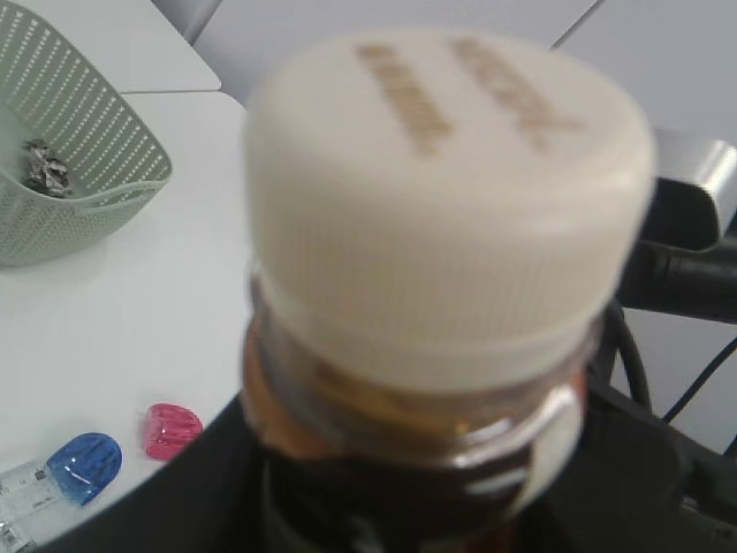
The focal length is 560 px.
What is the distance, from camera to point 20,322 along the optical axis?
39.5 centimetres

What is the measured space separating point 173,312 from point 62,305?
0.09 meters

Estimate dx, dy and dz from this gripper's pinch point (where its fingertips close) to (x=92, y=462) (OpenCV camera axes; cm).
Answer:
(-17.3, 9.5, 23.2)

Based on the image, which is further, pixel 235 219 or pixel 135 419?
pixel 235 219

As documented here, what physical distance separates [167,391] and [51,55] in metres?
0.30

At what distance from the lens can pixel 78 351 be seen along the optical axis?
0.41 metres

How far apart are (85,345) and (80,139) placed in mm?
191

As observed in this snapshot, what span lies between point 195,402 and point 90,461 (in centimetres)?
10.5

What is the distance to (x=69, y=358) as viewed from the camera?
40.3 cm

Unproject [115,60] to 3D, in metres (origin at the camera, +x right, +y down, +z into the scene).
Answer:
(-0.300, -0.233, 0.676)

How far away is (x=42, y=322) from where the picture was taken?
0.41m

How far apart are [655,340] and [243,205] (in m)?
0.54

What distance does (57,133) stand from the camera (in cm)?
50.2

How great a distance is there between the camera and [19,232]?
1.260ft

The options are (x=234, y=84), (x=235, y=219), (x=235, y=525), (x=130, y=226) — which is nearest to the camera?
(x=235, y=525)

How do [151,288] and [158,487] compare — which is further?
[151,288]

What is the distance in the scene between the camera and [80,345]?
1.364 ft

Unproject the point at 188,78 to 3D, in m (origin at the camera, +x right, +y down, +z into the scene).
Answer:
(-0.244, -0.240, 0.767)

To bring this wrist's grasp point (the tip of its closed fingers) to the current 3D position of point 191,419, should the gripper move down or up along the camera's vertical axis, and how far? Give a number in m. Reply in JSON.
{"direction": "down", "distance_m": 0.087}

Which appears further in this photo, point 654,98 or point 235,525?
point 654,98

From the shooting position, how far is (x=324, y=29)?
2.536ft

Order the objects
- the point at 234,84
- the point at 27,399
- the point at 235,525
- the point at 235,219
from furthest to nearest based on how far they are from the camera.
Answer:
the point at 234,84
the point at 235,219
the point at 27,399
the point at 235,525

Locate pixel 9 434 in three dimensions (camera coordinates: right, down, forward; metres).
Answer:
(-0.218, 0.107, 0.345)

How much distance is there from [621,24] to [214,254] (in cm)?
51.8

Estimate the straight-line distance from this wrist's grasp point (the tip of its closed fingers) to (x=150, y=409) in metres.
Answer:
0.34

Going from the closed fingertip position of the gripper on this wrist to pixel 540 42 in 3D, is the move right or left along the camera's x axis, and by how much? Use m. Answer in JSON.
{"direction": "right", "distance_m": 0.201}

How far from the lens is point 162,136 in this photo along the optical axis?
64.6cm
